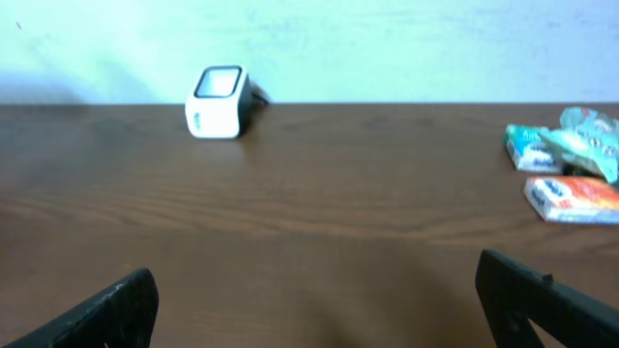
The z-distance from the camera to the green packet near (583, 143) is 34 centimetres.
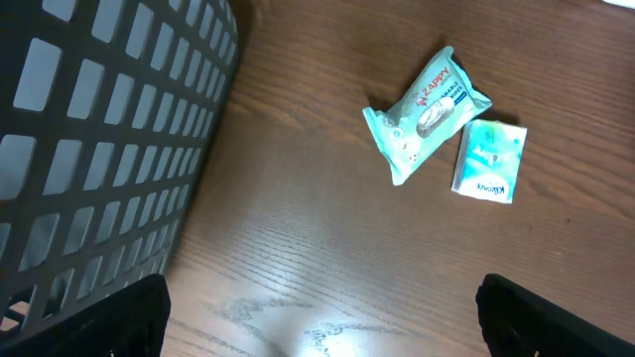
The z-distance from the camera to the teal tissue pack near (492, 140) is 30 centimetres.
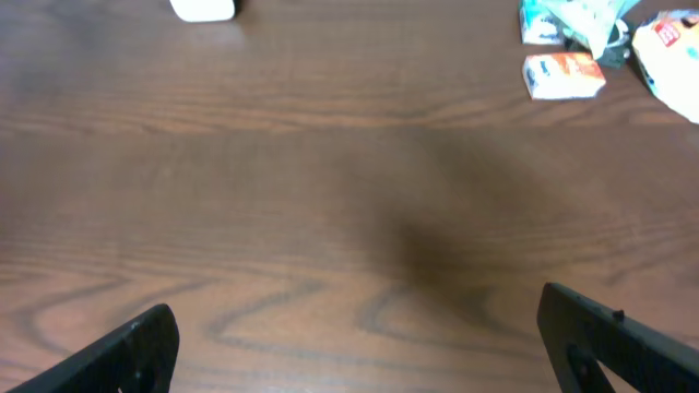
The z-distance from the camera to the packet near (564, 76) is 39 centimetres.
